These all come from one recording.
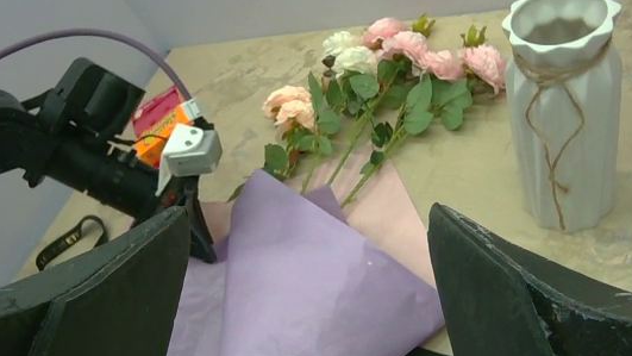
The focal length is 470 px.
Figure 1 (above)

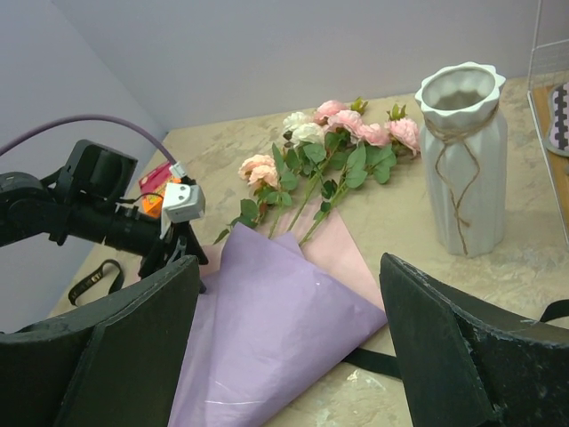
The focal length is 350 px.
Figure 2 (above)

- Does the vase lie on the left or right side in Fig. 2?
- Right.
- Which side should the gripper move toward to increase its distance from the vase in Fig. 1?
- Left.
